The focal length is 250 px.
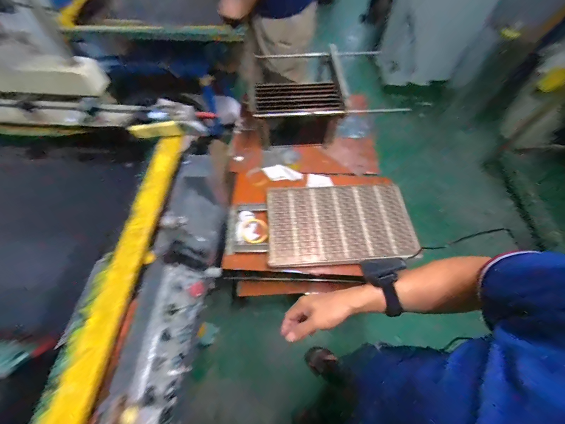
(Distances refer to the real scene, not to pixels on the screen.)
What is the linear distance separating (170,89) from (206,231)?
1.19 meters

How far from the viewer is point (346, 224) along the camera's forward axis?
938 mm

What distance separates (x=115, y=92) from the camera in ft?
4.87

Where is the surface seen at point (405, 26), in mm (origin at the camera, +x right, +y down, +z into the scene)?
(908, -1373, 1881)

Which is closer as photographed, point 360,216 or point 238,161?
point 360,216

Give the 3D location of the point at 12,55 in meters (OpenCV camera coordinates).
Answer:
(-0.637, -0.369, 0.600)

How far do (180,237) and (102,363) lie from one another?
14.40 inches

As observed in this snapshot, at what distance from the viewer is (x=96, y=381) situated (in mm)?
368

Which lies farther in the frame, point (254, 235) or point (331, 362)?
point (331, 362)

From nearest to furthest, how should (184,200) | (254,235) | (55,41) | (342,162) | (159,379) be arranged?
(159,379), (184,200), (254,235), (342,162), (55,41)

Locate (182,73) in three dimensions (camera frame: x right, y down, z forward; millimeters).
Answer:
(-591, -816, 1495)

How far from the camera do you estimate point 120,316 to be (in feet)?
1.38

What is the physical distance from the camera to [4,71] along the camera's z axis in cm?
59.7

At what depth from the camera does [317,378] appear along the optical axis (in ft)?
4.23

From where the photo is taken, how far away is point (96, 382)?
0.37 metres

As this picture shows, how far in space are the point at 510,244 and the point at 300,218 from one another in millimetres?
1071

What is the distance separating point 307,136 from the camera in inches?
47.18

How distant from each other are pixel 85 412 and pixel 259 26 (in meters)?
1.51

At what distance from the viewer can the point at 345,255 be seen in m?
0.88

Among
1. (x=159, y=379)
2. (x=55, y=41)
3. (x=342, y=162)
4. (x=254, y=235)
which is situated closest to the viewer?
(x=159, y=379)

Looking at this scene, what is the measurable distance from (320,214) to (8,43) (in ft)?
3.12

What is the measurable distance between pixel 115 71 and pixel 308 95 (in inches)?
45.85

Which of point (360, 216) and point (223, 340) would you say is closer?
point (360, 216)
